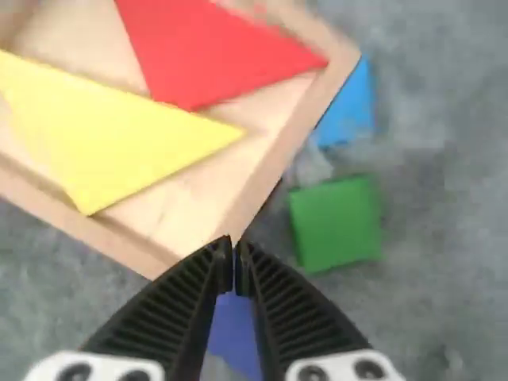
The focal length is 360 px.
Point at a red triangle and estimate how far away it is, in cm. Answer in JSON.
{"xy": [206, 51], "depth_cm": 13.5}
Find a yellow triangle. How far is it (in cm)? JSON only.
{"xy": [103, 135], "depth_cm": 13.6}
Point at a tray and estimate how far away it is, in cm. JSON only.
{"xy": [295, 147], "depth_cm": 14.5}
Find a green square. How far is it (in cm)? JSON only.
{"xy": [334, 222], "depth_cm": 15.2}
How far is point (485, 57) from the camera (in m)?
0.157
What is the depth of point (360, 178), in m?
0.152
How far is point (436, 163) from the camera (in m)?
0.160
